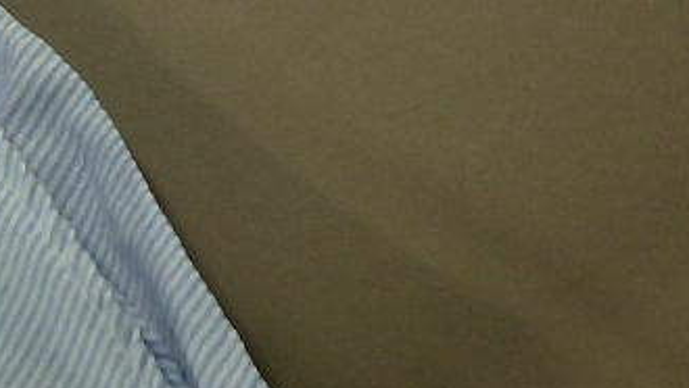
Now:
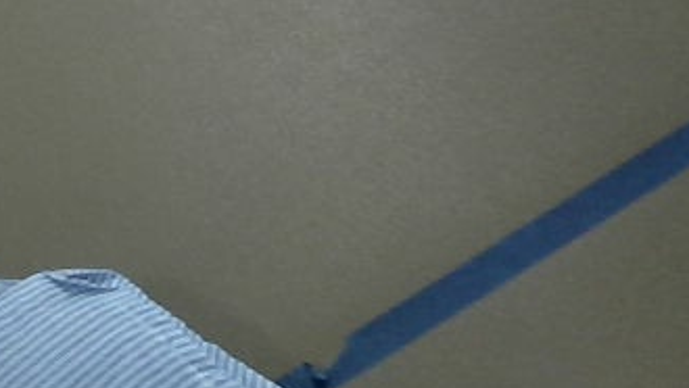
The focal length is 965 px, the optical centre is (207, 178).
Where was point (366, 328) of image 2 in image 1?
out of view
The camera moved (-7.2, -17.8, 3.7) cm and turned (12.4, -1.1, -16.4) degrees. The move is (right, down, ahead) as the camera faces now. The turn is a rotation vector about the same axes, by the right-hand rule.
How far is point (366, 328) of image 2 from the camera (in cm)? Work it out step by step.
In image 1: out of view, so can't triangulate
Estimated depth ≈ 24.5 cm
